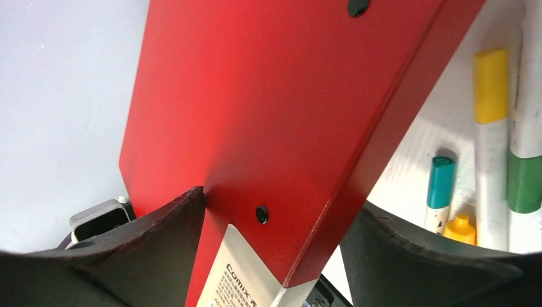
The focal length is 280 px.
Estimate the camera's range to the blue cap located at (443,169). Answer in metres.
0.150 m.
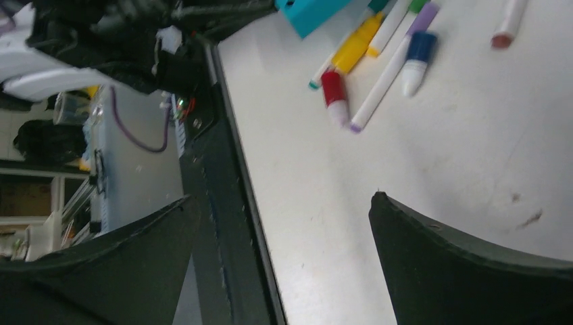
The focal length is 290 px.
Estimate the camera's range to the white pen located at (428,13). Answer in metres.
0.238 m.
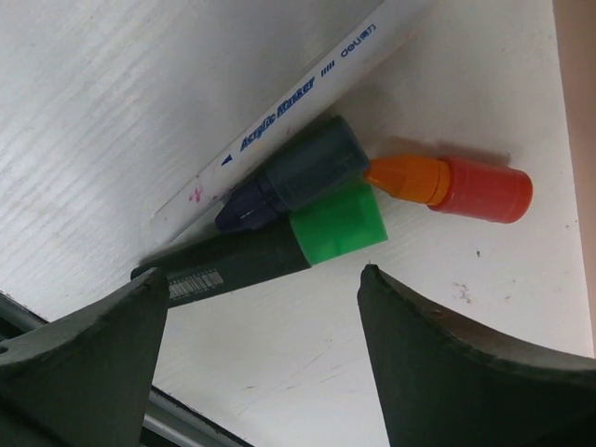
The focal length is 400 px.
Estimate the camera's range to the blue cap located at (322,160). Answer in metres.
0.131 m.
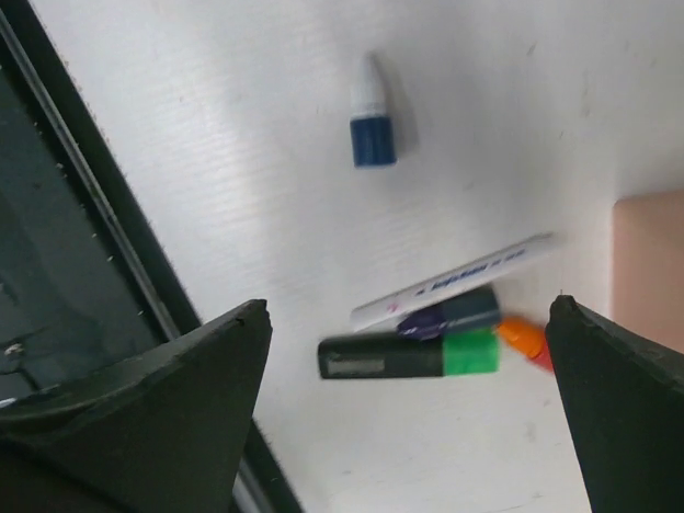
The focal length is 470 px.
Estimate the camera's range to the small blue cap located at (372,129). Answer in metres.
0.221 m.
